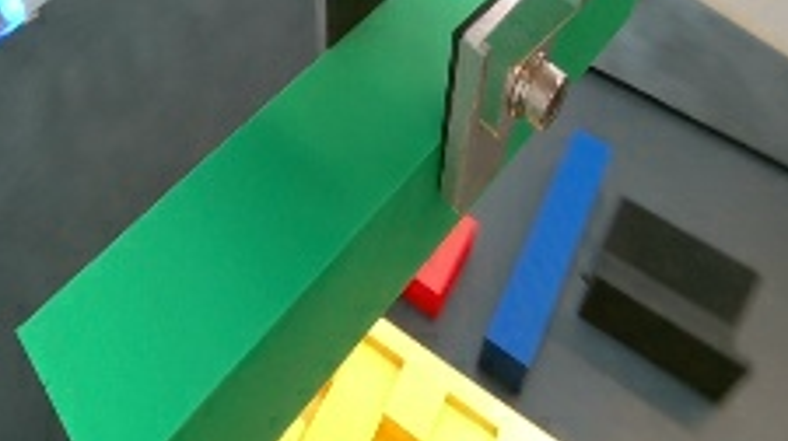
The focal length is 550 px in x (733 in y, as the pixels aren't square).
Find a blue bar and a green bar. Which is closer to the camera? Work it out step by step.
Blue bar: pixel (516, 330), depth ≈ 42.1 cm
Green bar: pixel (173, 365), depth ≈ 11.6 cm
Depths: 11.6 < 42.1
Answer: green bar
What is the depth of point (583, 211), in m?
0.472
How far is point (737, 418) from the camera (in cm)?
42.7
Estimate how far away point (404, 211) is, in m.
0.146
